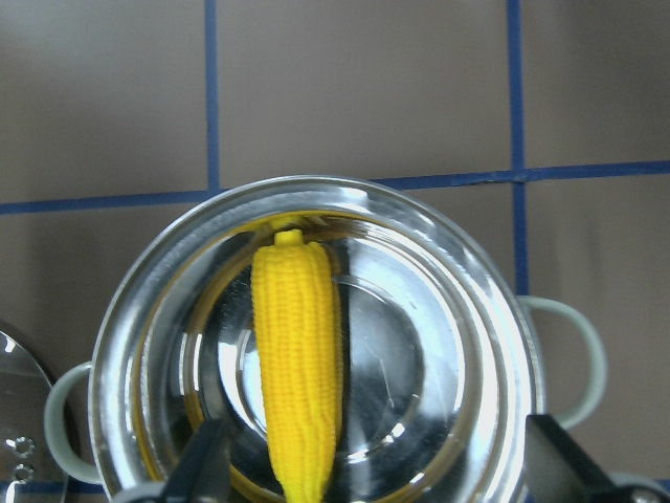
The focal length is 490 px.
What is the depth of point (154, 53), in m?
0.415
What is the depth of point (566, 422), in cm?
26.4
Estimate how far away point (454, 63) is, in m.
0.388
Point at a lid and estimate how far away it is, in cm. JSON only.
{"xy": [443, 387], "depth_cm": 32.6}
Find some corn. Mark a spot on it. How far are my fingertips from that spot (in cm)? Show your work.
Where the fingertips would meet: at (373, 428), depth ≈ 16.0 cm
Corn: at (294, 293), depth ≈ 29.3 cm
Ahead = object depth - fingertip depth = 29.3 - 16.0 = 13.3 cm
Right of the fingertips ≈ -3.7 cm
Down from the fingertips ≈ -3.3 cm
Straight-line distance = sqrt(ahead^2 + right^2 + down^2) = sqrt(13.3^2 + (-3.7)^2 + (-3.3)^2) = 14.2 cm
